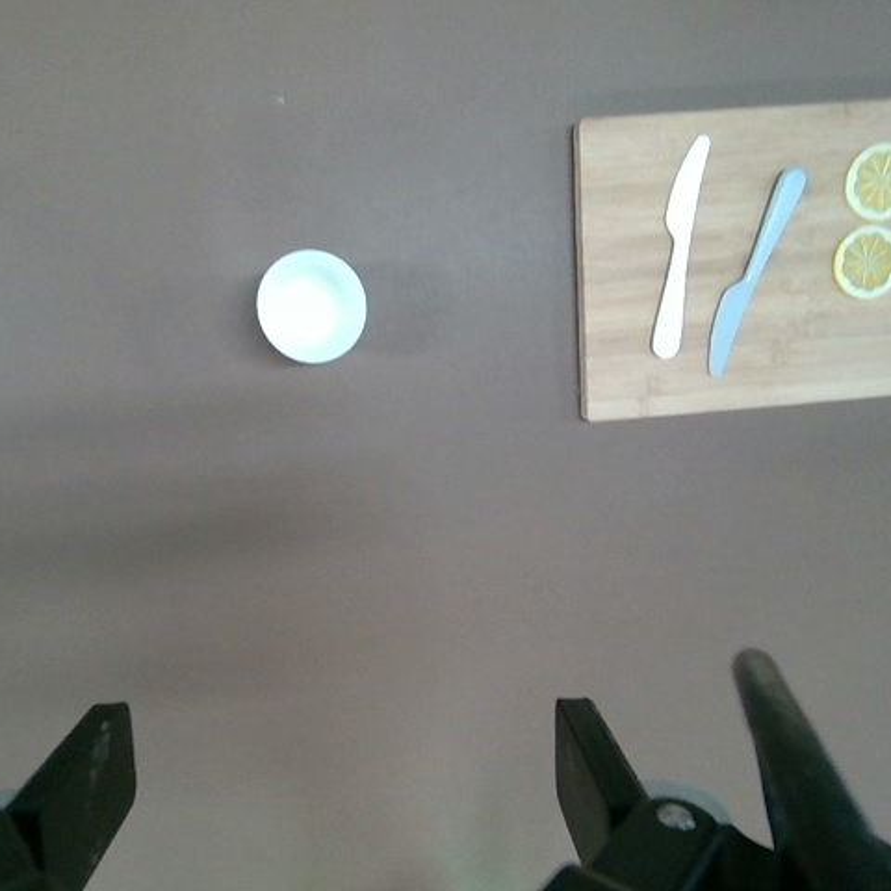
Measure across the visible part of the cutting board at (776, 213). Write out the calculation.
Physical size ≈ 23.8 cm
Edge pixels: (770, 108), (789, 406)
Size in pixels = √((789 − 770)² + (406 − 108)²) = 299 px
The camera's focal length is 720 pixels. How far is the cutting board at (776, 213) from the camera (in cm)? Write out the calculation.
Distance from the camera = focal length × physical size / size in pixels = 720 × 23.8 / 299 = 57.3 cm
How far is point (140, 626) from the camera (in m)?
0.62
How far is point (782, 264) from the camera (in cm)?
57.7
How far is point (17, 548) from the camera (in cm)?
60.0
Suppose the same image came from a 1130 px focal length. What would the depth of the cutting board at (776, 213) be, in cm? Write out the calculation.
Distance from the camera = focal length × physical size / size in pixels = 1130 × 23.8 / 299 = 89.9 cm
